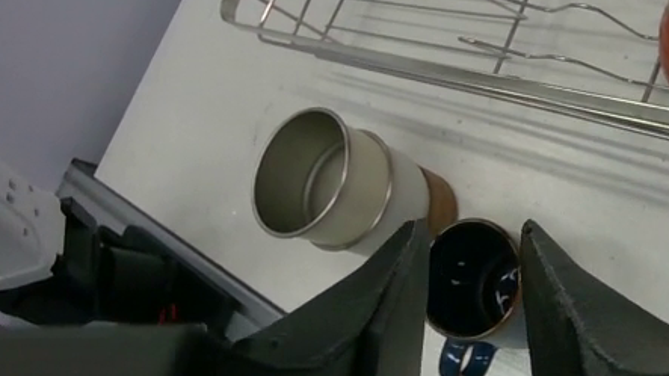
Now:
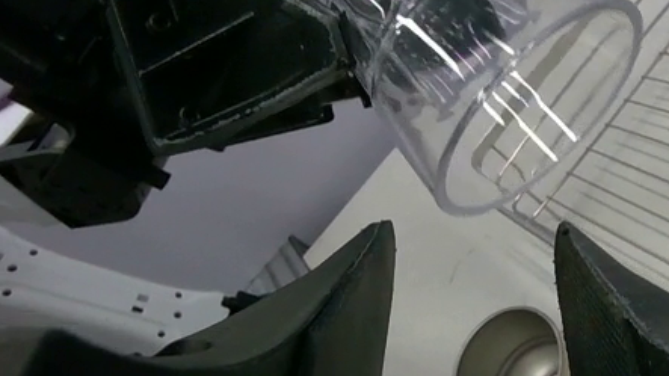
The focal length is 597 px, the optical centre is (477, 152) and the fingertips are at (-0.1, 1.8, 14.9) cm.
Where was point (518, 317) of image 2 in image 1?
[313, 123]
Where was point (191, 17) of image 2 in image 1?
out of view
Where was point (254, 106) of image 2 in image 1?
out of view
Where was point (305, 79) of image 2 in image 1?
out of view
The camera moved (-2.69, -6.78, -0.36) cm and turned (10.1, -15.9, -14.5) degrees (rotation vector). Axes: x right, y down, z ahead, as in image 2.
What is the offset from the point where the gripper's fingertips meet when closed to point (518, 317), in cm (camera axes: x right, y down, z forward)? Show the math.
Match in image 1: (313, 123)
Lens distortion: small
Corrected for the turn = (313, 123) rotated by (-10.1, 15.9, 14.5) degrees = (480, 209)
Parallax in y = 209 - 317 = -108 px
Pixels from centre = 209 - 152 = 57 px
Depth = (focal length · move down - pixels from centre · move ahead) / parallax = (597 · (-6.78) - 57 · (-0.36)) / (-108) = (-4047.66 - (-20.52)) / (-108) = -4027.14 / (-108) = 37.3 cm
Right of the camera = (x - centre x) · depth / focal length = (518 - 477) · 37.3 / 597 = 2.6 cm
Down from the camera = (y - centre y) · depth / focal length = (317 - 152) · 37.3 / 597 = 10.3 cm
From the fingertips = (right, down, depth) - fingertips = (2.6, 10.3, 37.3) - (-0.1, 1.8, 14.9) = (2.7, 8.5, 22.4) cm
Between the fingers? no
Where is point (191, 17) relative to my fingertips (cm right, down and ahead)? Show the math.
Match in image 1: out of view, so can't triangulate
Depth by eye ≈ 17.5 cm
Right of the camera = (x - centre x) · depth / focal length = (191 - 477) · 17.5 / 597 = -8.4 cm
Down from the camera = (y - centre y) · depth / focal length = (17 - 152) · 17.5 / 597 = -4.0 cm
From the fingertips = (right, down, depth) - fingertips = (-8.4, -4.0, 17.5) - (-0.1, 1.8, 14.9) = (-8.3, -5.8, 2.6) cm
Between the fingers? no
